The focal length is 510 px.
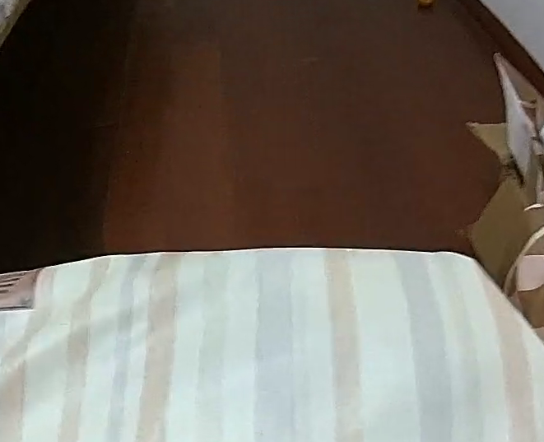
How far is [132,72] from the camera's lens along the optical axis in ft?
4.249

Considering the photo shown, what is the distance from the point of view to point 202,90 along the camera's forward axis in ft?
3.907

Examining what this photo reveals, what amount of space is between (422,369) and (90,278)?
193 millimetres

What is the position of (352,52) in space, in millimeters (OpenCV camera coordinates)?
(221, -436, 1245)

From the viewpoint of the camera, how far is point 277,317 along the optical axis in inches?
10.11

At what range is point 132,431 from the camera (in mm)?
224

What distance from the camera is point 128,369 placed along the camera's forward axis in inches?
9.68

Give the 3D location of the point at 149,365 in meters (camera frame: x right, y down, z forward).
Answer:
(-0.062, 0.073, 0.246)

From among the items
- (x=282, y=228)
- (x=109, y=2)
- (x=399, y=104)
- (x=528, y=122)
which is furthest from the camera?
(x=109, y=2)

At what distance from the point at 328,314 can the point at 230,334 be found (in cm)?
5.2

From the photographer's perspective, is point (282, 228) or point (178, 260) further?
point (282, 228)

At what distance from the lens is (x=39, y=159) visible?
1.108m

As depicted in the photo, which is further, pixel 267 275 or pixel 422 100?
pixel 422 100

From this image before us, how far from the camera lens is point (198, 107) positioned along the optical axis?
114.8 centimetres

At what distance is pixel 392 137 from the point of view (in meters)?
1.029

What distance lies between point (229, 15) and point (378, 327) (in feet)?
4.528

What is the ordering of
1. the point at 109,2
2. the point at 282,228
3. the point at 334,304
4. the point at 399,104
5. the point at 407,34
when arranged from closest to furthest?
the point at 334,304
the point at 282,228
the point at 399,104
the point at 407,34
the point at 109,2

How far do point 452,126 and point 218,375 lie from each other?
951mm

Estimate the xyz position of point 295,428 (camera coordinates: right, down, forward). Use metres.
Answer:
(0.013, 0.093, 0.219)

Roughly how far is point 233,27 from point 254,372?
131.6 centimetres

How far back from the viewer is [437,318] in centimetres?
24.4

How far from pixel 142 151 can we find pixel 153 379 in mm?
887

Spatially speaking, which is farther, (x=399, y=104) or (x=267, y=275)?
(x=399, y=104)
